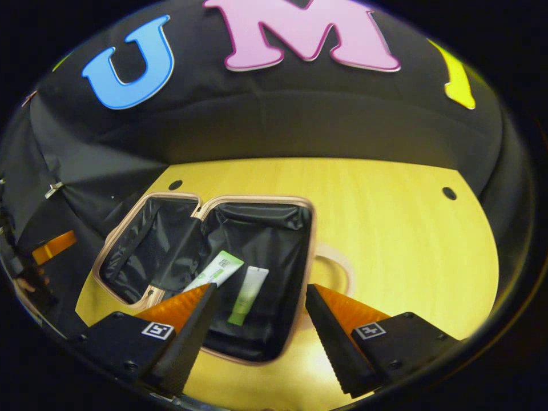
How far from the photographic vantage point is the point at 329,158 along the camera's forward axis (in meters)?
0.55

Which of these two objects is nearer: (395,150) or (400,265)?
(400,265)

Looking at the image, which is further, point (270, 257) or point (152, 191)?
point (152, 191)

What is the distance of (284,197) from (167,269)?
0.25 meters

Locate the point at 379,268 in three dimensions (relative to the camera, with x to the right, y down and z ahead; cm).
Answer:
(19.9, 12.8, 27.9)

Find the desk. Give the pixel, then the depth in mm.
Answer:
[382, 228], 345 mm

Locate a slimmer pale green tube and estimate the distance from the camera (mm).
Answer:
(248,294), 263 mm

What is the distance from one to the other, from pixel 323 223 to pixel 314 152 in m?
0.25

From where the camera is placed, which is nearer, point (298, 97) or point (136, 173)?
point (298, 97)

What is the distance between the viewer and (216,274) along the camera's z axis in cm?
28.1

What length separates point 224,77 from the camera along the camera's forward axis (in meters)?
0.30

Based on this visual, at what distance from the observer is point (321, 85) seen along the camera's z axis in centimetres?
31.0

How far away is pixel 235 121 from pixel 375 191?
0.42 metres

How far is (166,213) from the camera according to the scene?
366 mm

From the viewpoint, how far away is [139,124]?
401 millimetres

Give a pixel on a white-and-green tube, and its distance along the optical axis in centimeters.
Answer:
[217,271], 28.8 centimeters

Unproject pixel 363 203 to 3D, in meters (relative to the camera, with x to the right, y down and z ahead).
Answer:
(0.217, -0.007, 0.404)

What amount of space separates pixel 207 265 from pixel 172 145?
1.521 feet

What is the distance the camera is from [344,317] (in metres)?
0.09

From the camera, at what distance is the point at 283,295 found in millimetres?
260
